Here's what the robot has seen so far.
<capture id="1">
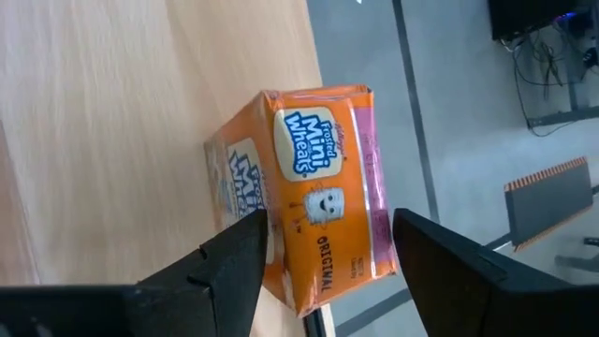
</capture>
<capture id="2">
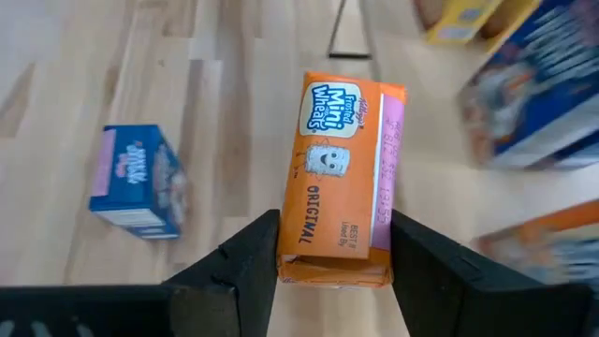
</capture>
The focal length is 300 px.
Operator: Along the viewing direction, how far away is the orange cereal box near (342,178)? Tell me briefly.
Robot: About 3.8 inches from the camera.
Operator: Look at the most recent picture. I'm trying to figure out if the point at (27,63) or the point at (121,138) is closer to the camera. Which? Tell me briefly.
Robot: The point at (121,138).
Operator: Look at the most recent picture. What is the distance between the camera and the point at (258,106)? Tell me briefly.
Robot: About 16.2 inches from the camera.
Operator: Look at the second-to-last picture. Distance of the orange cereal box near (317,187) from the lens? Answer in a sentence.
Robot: I'd say 3.6 inches.
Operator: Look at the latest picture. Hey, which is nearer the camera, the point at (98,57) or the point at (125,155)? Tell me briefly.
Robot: The point at (125,155), I think.
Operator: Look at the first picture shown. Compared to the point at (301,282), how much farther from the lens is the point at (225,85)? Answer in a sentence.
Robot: The gap is 4.5 inches.
